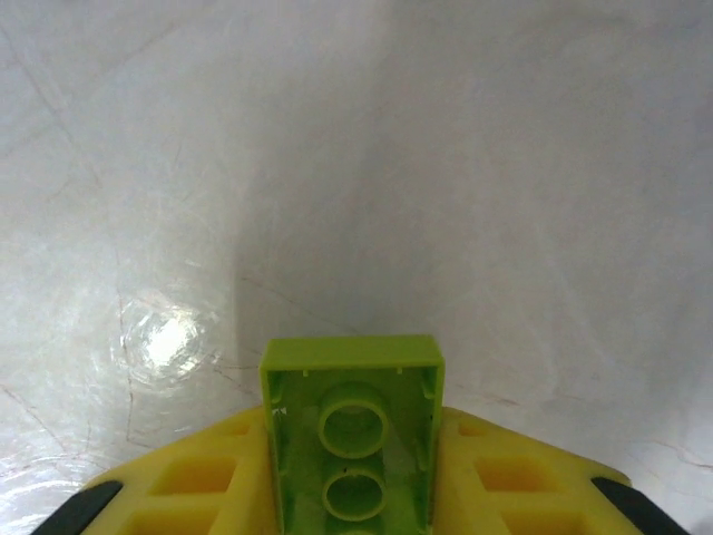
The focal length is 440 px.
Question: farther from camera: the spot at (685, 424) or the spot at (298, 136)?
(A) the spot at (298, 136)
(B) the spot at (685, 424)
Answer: B

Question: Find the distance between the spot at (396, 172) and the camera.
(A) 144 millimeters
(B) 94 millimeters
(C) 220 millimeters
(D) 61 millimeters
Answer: B

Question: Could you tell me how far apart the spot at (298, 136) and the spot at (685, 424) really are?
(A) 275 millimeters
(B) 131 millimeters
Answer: B

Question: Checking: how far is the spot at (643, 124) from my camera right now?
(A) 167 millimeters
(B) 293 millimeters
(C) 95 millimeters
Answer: C

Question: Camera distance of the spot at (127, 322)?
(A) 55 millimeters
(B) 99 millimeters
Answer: B

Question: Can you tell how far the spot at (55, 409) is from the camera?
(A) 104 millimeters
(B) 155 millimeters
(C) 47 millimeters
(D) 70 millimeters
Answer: A

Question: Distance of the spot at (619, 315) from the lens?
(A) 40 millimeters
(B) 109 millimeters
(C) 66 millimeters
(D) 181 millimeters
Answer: B

